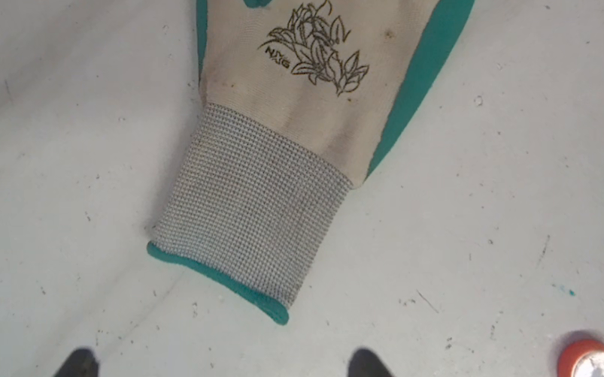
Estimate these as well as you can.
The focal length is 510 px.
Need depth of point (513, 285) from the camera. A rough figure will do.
It's 252 mm away.
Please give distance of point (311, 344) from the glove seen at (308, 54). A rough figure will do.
They're about 123 mm apart.
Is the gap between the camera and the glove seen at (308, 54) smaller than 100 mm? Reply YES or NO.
NO
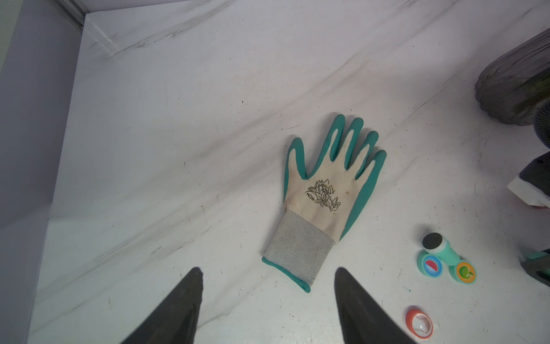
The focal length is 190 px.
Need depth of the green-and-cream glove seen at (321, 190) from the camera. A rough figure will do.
It's 266 mm away.
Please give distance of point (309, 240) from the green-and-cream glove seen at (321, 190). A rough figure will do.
They're about 64 mm apart.
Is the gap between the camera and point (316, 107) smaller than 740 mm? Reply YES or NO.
YES
